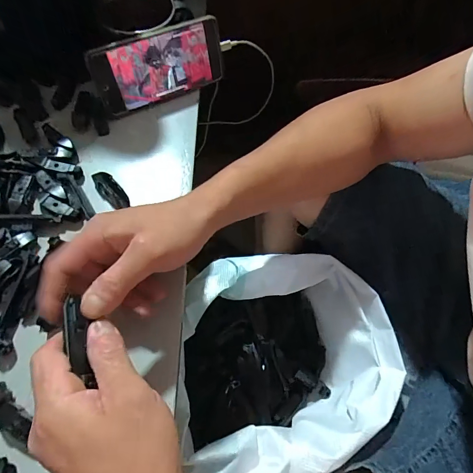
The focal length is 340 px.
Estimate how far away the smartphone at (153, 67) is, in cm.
40.1
